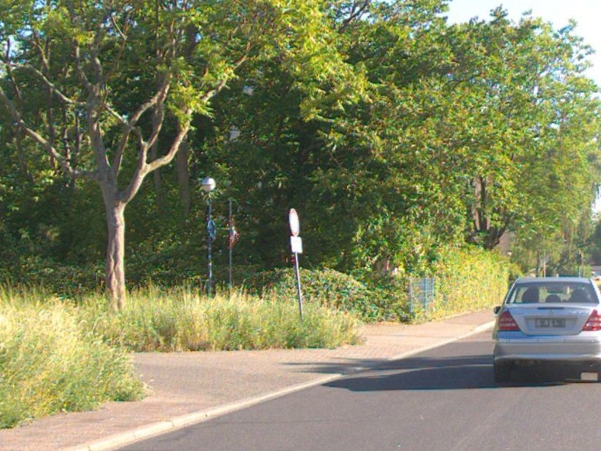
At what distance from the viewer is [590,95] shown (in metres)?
58.5

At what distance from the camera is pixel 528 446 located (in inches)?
426

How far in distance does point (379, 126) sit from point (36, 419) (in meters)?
21.9

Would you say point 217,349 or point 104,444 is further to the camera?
point 217,349

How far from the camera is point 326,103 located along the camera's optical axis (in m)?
30.9

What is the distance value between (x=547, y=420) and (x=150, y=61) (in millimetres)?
30634

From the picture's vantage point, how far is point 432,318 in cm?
4018

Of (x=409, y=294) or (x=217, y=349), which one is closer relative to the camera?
(x=217, y=349)

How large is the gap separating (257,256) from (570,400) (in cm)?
2280

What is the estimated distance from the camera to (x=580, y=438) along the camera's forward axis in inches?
444

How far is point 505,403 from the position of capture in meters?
14.5

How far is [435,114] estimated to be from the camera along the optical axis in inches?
1362

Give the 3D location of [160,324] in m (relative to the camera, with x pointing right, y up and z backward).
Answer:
(-2.98, -2.03, -27.07)

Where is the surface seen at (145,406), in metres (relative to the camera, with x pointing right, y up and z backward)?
(-1.95, -2.19, -15.96)

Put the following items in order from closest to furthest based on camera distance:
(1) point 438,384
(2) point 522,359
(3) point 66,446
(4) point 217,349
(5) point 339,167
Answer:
1. (3) point 66,446
2. (2) point 522,359
3. (1) point 438,384
4. (4) point 217,349
5. (5) point 339,167

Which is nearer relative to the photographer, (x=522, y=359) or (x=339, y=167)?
(x=522, y=359)

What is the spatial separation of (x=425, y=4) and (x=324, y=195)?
7.81m

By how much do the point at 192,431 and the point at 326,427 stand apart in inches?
58.9

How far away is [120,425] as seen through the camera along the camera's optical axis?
45.0 feet

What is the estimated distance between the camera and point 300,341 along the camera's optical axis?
87.6 feet

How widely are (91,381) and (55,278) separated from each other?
21697mm

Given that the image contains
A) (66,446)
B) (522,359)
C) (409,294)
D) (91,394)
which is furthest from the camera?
(409,294)

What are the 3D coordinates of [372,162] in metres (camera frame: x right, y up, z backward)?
(1.94, 1.60, -33.03)
